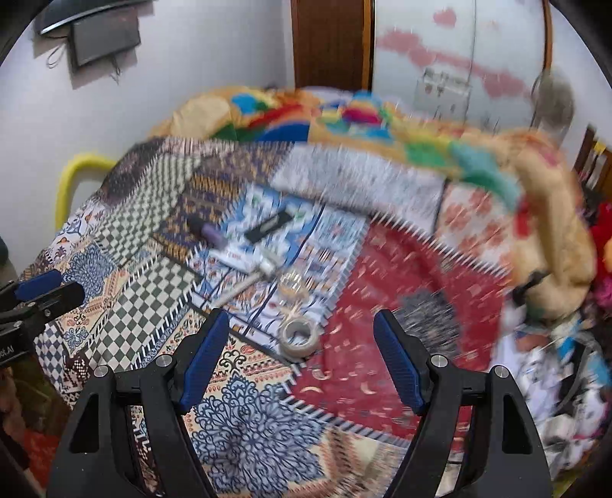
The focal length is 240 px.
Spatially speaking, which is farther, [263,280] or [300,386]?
[263,280]

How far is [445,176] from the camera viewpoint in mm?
303

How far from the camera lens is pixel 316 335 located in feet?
0.699

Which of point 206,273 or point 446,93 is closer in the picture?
point 206,273

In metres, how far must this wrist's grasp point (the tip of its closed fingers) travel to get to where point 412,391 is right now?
0.076

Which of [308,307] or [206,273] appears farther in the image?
[206,273]

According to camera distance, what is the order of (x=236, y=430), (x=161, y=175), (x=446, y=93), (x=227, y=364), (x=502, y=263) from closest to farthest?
(x=236, y=430)
(x=227, y=364)
(x=502, y=263)
(x=161, y=175)
(x=446, y=93)

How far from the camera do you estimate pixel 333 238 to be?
0.317m

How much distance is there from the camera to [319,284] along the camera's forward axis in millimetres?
276

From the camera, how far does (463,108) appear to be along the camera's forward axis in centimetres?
101.2

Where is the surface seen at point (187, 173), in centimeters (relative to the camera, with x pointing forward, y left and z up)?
(40.8, 21.8, 15.6)

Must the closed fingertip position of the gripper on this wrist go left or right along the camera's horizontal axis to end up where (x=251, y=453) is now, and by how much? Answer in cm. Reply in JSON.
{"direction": "left", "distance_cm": 4.5}

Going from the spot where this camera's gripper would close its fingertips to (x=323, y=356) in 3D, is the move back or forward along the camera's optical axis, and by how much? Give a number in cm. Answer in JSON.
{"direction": "forward", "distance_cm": 9.2}

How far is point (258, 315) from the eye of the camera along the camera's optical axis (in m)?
0.255

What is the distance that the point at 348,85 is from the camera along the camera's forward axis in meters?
2.011

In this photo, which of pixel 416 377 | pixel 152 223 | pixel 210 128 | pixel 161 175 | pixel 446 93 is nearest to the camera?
pixel 416 377

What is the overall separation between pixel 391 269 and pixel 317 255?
9.7cm

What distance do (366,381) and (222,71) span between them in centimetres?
204.4

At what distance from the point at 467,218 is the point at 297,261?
25.5 cm

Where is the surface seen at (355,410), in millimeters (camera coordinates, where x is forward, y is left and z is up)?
(182, -53, -148)

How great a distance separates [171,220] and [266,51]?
2.330 m

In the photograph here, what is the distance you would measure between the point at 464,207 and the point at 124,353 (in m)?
0.505

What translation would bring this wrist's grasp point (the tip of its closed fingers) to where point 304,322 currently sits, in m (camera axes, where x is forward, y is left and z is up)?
(0.093, -0.004, -0.030)

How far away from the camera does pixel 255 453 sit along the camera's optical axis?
157 millimetres

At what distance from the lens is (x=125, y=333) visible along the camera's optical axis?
0.775ft

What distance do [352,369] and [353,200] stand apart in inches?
8.78

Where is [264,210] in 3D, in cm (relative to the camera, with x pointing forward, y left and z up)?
(35.8, 5.4, 6.7)
